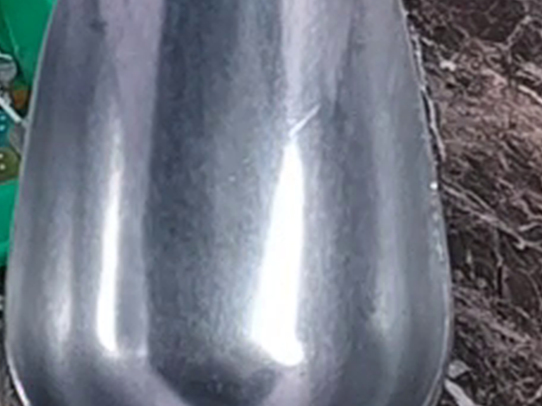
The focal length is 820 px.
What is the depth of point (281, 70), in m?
0.123
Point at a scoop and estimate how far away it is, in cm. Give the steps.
Position in the image: (229, 338)
Opposite edges: (8, 316), (450, 316)
Size in the image = 450 - 8 = 442 px
Actual size ≈ 5.8 cm
Depth = focal length × actual size / size in the image = 820 × 5.8 / 442 = 10.8 cm
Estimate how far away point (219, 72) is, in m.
0.122
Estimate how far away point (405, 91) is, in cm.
12.2
